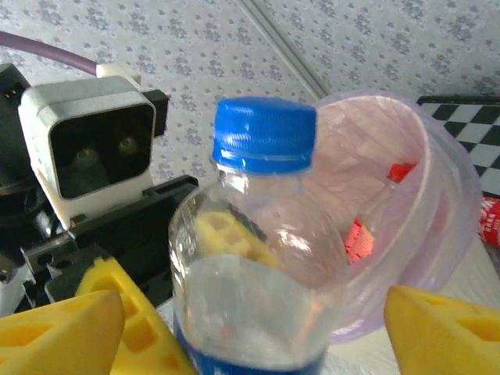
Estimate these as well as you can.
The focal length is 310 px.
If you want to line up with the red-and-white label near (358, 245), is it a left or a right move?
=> right
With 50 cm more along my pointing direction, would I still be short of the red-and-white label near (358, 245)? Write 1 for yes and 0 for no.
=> 0
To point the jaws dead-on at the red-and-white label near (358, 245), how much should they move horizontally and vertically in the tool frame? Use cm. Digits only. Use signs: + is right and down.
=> [12.5, 14.0]
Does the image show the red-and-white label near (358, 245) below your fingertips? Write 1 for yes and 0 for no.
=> 0
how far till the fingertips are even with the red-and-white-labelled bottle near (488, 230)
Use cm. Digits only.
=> 26.3
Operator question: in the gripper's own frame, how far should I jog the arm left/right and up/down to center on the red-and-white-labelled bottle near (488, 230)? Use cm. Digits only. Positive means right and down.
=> [31.1, 14.8]
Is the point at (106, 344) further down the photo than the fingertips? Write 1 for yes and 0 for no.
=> 1
